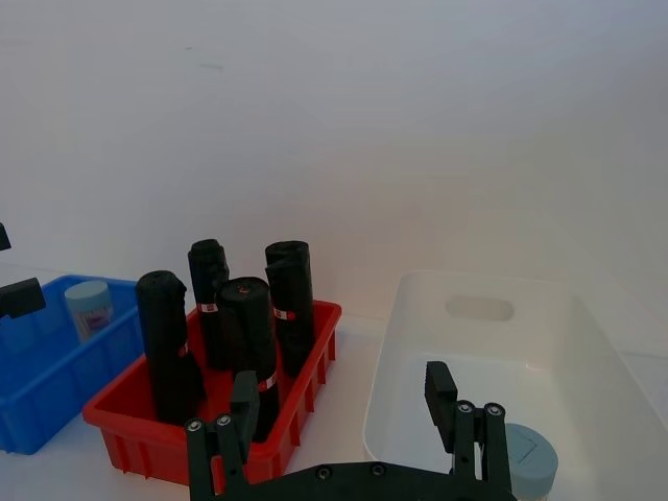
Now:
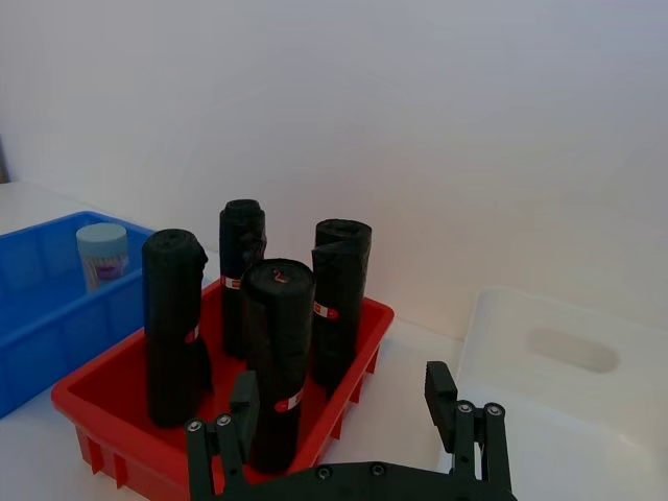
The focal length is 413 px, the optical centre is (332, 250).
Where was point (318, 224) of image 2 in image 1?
[267, 248]
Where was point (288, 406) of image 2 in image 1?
[267, 386]
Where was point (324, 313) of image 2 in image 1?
[283, 316]
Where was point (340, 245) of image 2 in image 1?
[286, 261]
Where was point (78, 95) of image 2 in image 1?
[38, 175]
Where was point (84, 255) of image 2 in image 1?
[74, 311]
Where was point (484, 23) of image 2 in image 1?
[366, 76]
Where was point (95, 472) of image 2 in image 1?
[124, 471]
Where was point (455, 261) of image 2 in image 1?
[385, 258]
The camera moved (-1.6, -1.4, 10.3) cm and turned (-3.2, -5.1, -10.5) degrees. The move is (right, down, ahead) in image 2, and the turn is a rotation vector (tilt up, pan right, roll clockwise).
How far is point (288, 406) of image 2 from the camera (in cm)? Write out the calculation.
Match in image 1: (267, 386)
Lens distortion: small
With the camera's turn undone = (267, 386) rotated by (3.2, 5.1, 10.5) degrees = (284, 349)
Parallax in y = 349 − 406 = -57 px
Pixels from centre = 349 − 250 = 99 px
Depth = (focal length × move down − pixels from centre × move ahead) / parallax = (413 × (-1.4) − 99 × 10.3) / (-57) = (-578.2 − 1019.7) / (-57) = -1597.9 / (-57) = 28.0 cm
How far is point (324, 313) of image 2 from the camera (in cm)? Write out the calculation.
Match in image 1: (283, 316)
Lens distortion: small
With the camera's turn undone = (283, 316) rotated by (3.2, 5.1, 10.5) degrees = (311, 286)
Parallax in y = 286 − 313 = -27 px
Pixels from centre = 286 − 250 = 36 px
Depth = (focal length × move down − pixels from centre × move ahead) / parallax = (413 × (-1.4) − 36 × 10.3) / (-27) = (-578.2 − 370.8) / (-27) = -949 / (-27) = 35.1 cm
